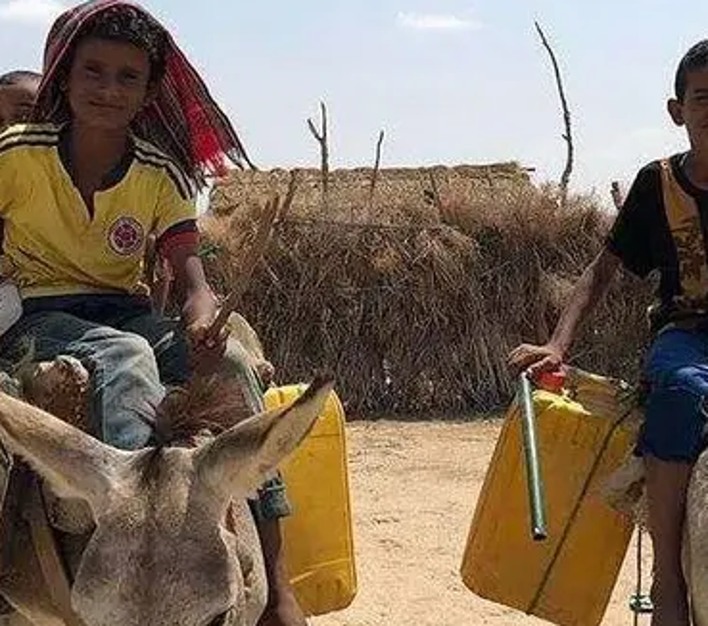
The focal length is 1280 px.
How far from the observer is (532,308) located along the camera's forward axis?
15.9 m

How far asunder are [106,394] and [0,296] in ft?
2.46

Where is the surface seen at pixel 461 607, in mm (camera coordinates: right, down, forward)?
(652, 1784, 7776)

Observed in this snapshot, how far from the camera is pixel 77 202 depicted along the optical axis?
396 cm

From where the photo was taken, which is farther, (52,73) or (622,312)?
(622,312)

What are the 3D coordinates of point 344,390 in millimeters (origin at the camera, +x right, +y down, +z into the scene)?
(-117, 959, 15820)

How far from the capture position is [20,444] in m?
2.82

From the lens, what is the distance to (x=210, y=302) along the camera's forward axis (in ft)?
12.8

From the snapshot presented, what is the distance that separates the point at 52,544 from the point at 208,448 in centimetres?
76

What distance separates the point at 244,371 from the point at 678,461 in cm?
136

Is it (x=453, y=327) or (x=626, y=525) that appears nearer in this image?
(x=626, y=525)

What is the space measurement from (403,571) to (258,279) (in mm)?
7689

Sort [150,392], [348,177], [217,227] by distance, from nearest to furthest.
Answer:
[150,392]
[217,227]
[348,177]

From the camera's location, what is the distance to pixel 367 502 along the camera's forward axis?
35.7 ft

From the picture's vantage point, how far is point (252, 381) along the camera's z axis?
3.59 meters

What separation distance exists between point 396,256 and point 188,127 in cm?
1137

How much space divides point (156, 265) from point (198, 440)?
132 centimetres

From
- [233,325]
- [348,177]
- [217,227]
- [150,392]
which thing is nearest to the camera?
[150,392]

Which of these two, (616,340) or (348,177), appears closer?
(616,340)

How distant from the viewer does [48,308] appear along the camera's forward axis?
3.93m

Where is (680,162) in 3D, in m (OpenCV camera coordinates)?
(1.18, -0.55, 4.59)

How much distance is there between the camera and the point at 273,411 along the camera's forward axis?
108 inches

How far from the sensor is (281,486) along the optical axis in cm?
354
